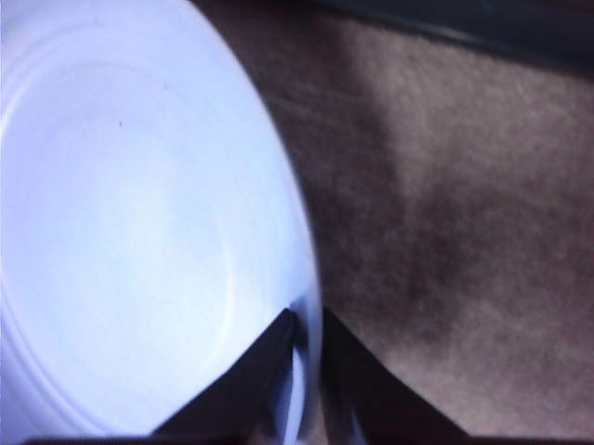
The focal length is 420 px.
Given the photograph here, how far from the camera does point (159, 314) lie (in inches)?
6.06

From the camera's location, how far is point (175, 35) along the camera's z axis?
12.8 centimetres

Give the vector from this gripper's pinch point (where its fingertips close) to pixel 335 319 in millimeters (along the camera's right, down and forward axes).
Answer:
(7, -3, -11)

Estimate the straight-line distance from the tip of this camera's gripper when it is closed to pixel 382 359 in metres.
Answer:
0.03

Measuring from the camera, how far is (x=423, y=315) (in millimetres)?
117

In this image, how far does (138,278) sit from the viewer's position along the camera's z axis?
0.511 feet

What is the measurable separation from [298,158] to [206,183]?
3.3 cm

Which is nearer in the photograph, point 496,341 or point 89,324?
point 496,341

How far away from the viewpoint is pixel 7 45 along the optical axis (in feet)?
0.51

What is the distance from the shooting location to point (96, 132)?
15.2 cm

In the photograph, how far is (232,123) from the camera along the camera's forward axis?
128 millimetres

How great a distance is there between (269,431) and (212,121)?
0.09 meters

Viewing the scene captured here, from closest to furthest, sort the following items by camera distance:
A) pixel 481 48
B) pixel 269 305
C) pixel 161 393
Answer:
pixel 481 48, pixel 269 305, pixel 161 393

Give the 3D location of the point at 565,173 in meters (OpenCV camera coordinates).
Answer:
(0.061, -0.011, 0.098)

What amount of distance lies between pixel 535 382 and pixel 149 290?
0.13m

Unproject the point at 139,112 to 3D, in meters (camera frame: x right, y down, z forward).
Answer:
(-0.056, -0.037, 0.143)

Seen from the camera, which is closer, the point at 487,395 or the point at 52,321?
the point at 487,395

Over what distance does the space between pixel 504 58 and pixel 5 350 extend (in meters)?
0.22

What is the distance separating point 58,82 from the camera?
0.508 feet

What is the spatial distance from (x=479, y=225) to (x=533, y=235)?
0.040 feet

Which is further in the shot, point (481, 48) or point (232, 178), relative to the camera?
point (232, 178)

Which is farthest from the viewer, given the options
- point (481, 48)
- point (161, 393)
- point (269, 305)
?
point (161, 393)

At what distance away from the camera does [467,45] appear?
0.329 ft

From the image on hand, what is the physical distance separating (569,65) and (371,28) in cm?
4.8

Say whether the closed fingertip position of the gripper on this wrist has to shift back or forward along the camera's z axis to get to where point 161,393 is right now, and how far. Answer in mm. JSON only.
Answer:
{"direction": "forward", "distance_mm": 34}

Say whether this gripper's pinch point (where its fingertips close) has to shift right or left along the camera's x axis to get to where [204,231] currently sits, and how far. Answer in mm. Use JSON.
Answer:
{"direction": "left", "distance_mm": 35}

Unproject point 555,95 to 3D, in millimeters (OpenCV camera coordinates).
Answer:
(58, -29, 97)
